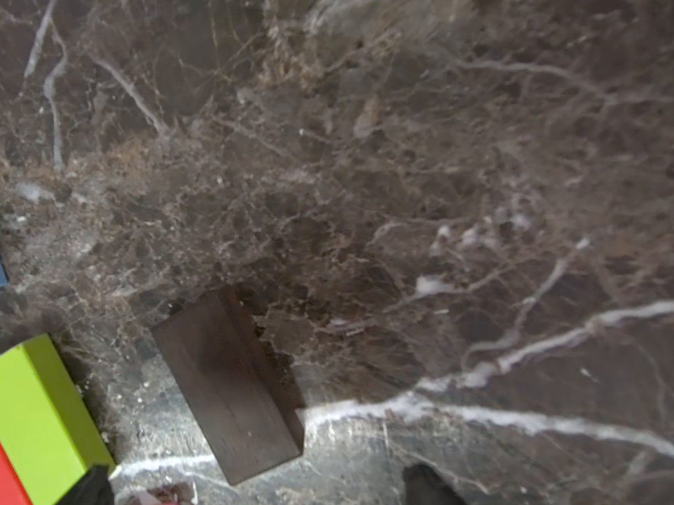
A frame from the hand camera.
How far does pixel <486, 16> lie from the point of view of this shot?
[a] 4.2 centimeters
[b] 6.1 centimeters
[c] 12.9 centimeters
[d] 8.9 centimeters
[c]

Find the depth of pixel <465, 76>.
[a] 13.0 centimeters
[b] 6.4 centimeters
[a]

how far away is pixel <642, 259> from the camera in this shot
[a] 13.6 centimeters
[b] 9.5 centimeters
[a]

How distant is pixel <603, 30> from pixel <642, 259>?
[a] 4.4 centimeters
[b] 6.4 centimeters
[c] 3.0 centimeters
[b]

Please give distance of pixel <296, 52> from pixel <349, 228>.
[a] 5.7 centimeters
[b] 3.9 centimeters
[a]

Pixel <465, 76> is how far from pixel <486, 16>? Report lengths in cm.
1.7 centimeters

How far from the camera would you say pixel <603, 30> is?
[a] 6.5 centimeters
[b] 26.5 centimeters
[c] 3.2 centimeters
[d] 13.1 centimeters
[d]

